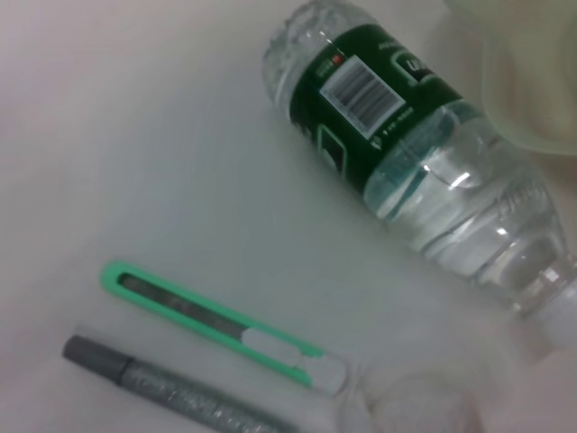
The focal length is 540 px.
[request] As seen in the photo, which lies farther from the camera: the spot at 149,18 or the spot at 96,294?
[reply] The spot at 149,18.
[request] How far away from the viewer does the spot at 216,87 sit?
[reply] Approx. 303 mm.
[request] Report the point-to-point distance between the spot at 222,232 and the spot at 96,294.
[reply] Approx. 68 mm.
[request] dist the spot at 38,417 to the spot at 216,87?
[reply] Approx. 187 mm.
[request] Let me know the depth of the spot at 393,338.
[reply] Approx. 241 mm.
